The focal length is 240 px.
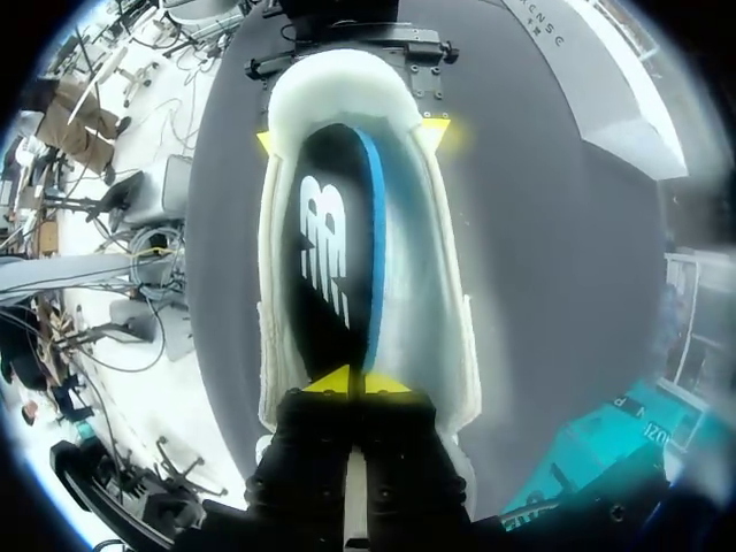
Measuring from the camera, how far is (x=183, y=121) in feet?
2.829

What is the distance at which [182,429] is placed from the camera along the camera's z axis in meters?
1.058

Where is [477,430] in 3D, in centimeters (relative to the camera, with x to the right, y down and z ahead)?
(11.5, 14.9, 18.3)

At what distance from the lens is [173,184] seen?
2.062 ft

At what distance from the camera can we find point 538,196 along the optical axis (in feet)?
0.521

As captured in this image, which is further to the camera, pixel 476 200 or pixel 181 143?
pixel 181 143

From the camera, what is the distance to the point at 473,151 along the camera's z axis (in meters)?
0.158

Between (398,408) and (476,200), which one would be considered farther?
(476,200)

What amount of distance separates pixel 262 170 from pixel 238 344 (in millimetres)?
141

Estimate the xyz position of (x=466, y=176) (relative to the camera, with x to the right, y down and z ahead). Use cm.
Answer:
(8.0, -7.7, 16.0)

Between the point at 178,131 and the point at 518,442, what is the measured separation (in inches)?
66.43

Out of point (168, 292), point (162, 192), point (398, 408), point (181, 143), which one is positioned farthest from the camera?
point (181, 143)

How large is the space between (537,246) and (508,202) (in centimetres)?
4.6

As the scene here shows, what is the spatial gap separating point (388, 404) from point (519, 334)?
0.510 feet

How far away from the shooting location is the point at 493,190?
160mm

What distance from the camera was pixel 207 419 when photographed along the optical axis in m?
1.030

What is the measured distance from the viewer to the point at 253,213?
0.550 ft
